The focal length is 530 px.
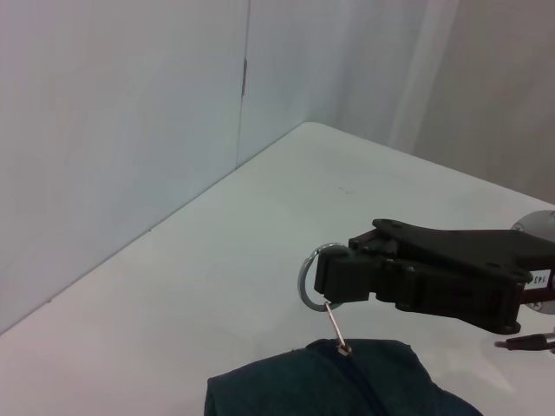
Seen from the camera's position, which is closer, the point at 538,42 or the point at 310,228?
the point at 310,228

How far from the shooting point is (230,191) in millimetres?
638

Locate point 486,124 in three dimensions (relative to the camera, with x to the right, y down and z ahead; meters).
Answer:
(0.573, -0.230, 1.421)

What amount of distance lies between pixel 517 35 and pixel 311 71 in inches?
31.29

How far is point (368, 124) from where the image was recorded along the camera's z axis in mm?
1088

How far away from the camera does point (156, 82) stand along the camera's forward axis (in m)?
0.471

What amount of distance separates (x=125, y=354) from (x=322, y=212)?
0.287m

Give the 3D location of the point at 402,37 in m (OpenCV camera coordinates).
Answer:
(0.257, -0.341, 1.047)

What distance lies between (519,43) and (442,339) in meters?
1.063

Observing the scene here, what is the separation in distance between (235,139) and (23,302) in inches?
11.95

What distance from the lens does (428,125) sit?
1499mm

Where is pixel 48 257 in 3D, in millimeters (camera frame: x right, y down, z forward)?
(-187, 40, 446)

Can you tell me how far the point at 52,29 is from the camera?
35.5 cm

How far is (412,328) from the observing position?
1.611 ft

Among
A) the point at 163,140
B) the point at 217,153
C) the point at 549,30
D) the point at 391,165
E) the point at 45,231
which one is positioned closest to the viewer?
the point at 45,231

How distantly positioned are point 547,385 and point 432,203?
26.8cm

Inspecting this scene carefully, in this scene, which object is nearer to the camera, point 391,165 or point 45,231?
point 45,231

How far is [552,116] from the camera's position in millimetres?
1336

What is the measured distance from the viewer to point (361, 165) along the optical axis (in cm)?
72.9

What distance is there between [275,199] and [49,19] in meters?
0.341

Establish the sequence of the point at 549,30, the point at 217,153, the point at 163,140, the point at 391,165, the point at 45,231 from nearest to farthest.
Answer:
the point at 45,231 < the point at 163,140 < the point at 217,153 < the point at 391,165 < the point at 549,30

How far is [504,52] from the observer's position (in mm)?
1321
